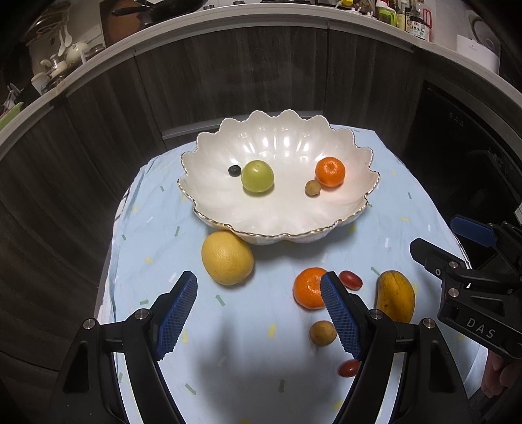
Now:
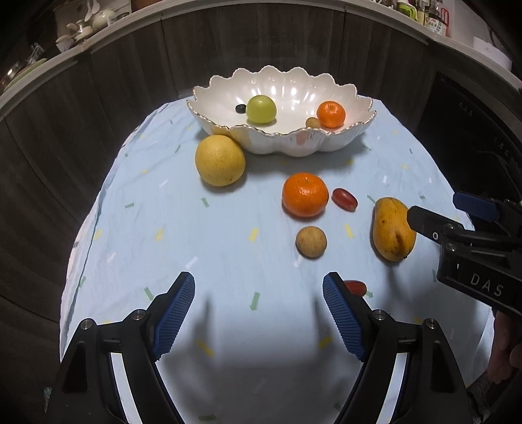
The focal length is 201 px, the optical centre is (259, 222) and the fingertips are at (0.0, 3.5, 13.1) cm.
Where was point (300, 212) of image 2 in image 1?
[311, 305]
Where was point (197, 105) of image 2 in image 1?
[189, 180]
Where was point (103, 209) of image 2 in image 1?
[117, 304]
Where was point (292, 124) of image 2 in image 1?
[290, 187]
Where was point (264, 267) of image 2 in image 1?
[285, 359]
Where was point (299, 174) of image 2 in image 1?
[308, 269]
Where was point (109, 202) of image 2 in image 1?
[121, 296]
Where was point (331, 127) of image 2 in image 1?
[331, 187]
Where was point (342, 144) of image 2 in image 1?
[346, 222]
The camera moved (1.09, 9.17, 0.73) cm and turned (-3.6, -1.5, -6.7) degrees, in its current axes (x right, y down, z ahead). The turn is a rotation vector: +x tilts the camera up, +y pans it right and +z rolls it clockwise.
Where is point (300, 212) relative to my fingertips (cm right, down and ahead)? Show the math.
In image 1: (311, 305)
Lens distortion: too large to triangulate
Estimated depth ≈ 18.5 cm
Right of the camera = (x - centre x) · depth / focal length = (300 - 259) · 18.5 / 201 = 3.8 cm
Down from the camera = (y - centre y) · depth / focal length = (212 - 222) · 18.5 / 201 = -0.9 cm
Offset = (right, down, depth) - fingertips = (3.8, -0.9, 18.5) - (0.0, 3.5, 13.1) = (3.8, -4.4, 5.4) cm
Is that point where the fingertips would close? no
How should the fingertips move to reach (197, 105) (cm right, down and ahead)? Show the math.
In image 1: (189, 180)
Lens distortion: too large to triangulate
Estimated depth ≈ 24.8 cm
Right of the camera ≈ -9.0 cm
Down from the camera ≈ -17.0 cm
Offset = (right, down, depth) - fingertips = (-9.0, -17.0, 24.8) - (0.0, 3.5, 13.1) = (-9.0, -20.5, 11.7) cm
Is that point where the fingertips would close? no
